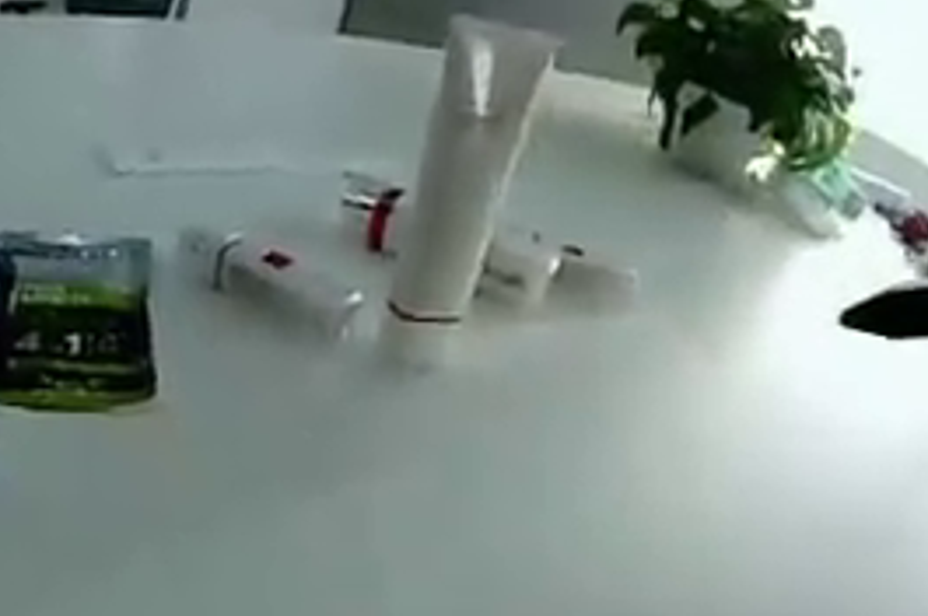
> Would it be accurate to say the green booklet @ (36, 320) is farther from the camera than the potted plant @ (744, 68)?
no
> A lid slides in horizontally and hides the tall white tube @ (460, 166) only after hiding the green booklet @ (36, 320). From which side of the image does it enter: left or right?
left
> If the arm on the image's right takes whichever of the two is further right, which does it take, the green booklet @ (36, 320) or the potted plant @ (744, 68)?
the potted plant
> Cropping steadily from the right border, which object starts losing pixels first: the potted plant @ (744, 68) or the tall white tube @ (460, 166)?
the potted plant
